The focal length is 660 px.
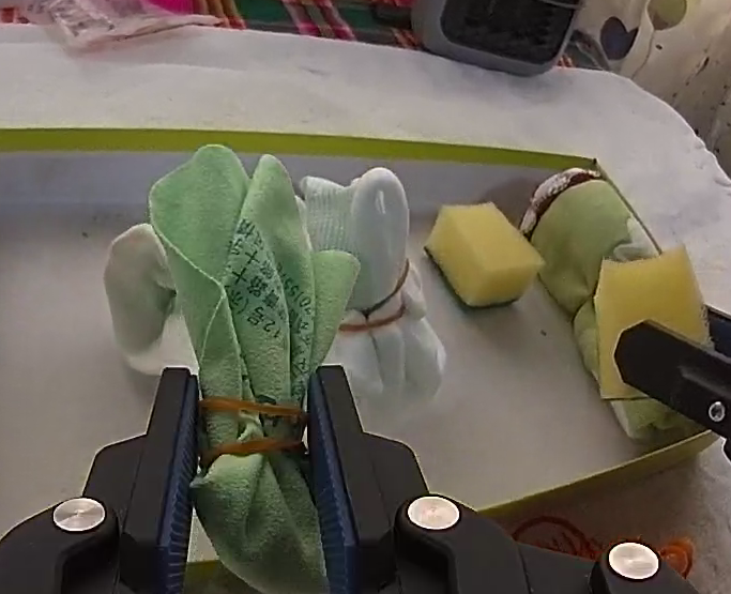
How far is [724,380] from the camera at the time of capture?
0.153 m

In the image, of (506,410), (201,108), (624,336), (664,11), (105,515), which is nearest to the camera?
(105,515)

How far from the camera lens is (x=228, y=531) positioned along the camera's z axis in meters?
0.108

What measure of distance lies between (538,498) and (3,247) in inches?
7.54

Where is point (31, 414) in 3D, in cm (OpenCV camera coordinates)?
(-9.6, 3.7, 17.3)

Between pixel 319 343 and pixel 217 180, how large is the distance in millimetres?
35

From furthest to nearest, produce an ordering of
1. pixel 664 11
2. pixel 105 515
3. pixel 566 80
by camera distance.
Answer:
1. pixel 664 11
2. pixel 566 80
3. pixel 105 515

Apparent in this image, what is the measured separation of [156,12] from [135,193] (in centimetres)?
16.3

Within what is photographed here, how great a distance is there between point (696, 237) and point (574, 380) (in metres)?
0.181

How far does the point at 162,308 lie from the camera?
184 millimetres

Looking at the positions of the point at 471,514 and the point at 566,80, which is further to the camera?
the point at 566,80

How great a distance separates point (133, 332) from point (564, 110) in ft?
1.107

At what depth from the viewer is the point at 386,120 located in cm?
34.6

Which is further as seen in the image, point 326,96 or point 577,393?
point 326,96

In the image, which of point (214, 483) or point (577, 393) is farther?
point (577, 393)

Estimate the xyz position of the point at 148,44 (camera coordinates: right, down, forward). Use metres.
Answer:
(-0.112, -0.133, 0.315)

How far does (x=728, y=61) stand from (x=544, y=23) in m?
0.543

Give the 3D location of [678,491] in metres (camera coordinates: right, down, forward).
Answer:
(0.130, 0.082, 0.243)

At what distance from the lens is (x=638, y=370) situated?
17.5 centimetres

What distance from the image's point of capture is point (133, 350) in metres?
0.188

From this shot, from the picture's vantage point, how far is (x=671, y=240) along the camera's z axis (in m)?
0.358

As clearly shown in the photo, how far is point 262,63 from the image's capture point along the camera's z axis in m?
0.344

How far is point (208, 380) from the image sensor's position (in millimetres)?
113
